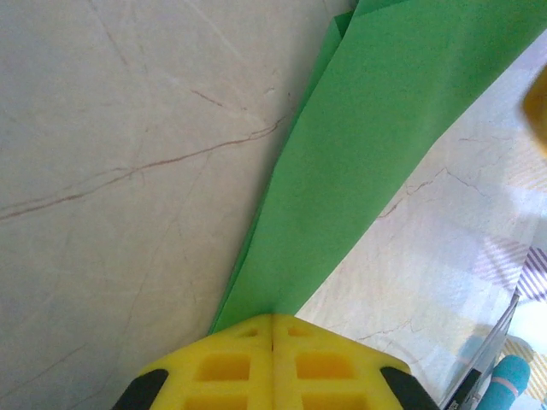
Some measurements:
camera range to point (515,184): 27.6 centimetres
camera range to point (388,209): 12.6 centimetres
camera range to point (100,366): 6.3 centimetres
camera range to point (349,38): 7.8 centimetres
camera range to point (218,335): 7.7 centimetres
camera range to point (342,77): 8.0 centimetres
